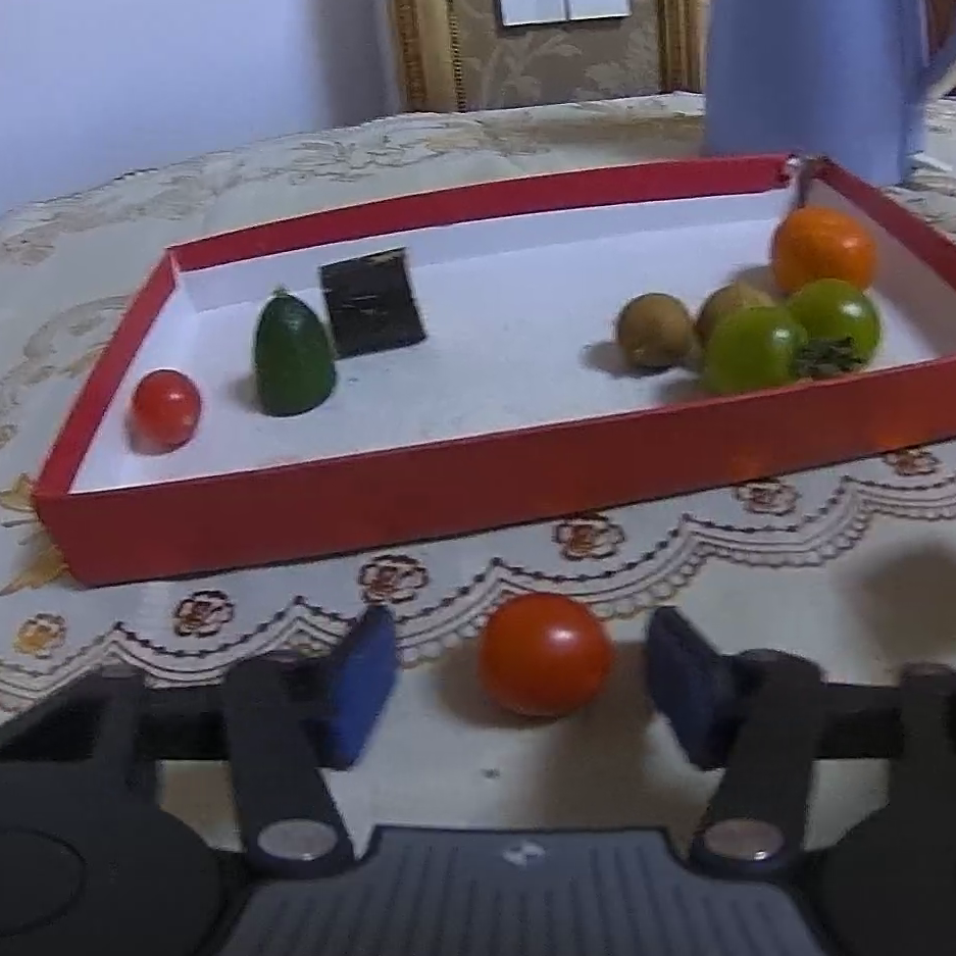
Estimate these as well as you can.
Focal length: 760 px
The small red tomato at 165,406 is the target. Which way does the blue kettle have to move in the image to reach it, right or left?
Answer:
left
Measured from the camera, is the green fruit at 296,374 closer or farther than the blue kettle?
Answer:
closer
which way does the blue kettle move in the image to get to the green fruit at 296,374, up or down?
Answer:
down
Which way across the photo must the blue kettle be dragged so that it reaches the green fruit at 296,374? Answer right or left.
Answer:
left
Depth from the camera, the blue kettle as reference: is the small red tomato at 165,406 closer or farther?
Answer:
closer
